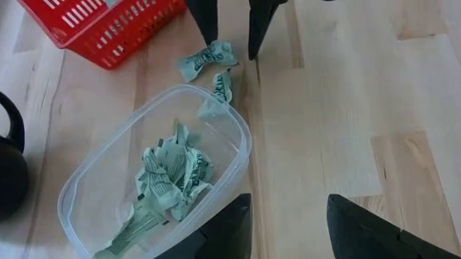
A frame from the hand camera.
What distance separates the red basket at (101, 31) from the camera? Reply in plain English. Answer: From where the picture was taken, the red basket at (101, 31) is about 26.3 centimeters away.
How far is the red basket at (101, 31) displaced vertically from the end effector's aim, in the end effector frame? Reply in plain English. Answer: To line the gripper up with the red basket at (101, 31) in its own frame, it must move 7.9 centimeters up.
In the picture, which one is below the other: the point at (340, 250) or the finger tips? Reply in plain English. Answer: In the picture, the point at (340, 250) is below the finger tips.
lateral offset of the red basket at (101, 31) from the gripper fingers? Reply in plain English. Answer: The arm's lateral step to align the jaws with the red basket at (101, 31) is 16.7 centimeters to the left.
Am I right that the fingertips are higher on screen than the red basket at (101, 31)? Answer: No.
